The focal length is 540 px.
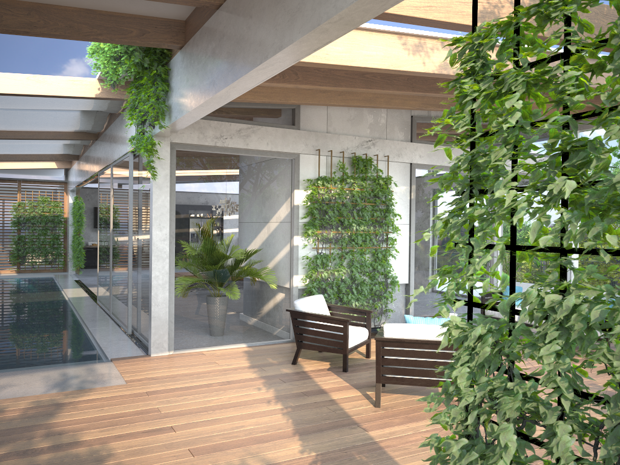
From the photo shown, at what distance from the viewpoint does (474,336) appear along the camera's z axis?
1.91 meters

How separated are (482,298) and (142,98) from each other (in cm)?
589

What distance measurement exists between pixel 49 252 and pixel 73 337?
1136 cm

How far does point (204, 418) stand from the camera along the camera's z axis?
14.7 feet

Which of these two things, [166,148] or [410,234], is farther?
[410,234]

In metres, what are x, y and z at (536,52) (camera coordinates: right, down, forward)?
(0.73, -0.58, 1.73)

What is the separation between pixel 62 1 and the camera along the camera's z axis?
4.77 m

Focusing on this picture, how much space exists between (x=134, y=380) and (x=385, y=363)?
263 centimetres

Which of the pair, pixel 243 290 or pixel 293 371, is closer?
pixel 293 371

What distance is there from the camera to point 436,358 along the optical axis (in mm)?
4724

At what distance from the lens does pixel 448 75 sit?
5.91 meters

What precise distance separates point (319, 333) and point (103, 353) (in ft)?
9.75

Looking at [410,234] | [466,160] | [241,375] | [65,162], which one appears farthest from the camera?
[65,162]

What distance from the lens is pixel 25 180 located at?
1780 centimetres

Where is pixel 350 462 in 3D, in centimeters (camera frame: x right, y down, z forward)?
(28, 158, 369)

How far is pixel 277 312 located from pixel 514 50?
5978 mm

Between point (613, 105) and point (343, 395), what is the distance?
4.17 metres

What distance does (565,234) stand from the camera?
170cm

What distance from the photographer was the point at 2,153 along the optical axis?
13.6m

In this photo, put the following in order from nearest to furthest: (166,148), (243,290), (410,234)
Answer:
(166,148), (243,290), (410,234)

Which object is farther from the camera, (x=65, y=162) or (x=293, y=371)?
(x=65, y=162)

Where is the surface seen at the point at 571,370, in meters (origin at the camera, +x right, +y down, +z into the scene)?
(0.81, 0.43, 1.67)

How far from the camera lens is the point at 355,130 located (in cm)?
801
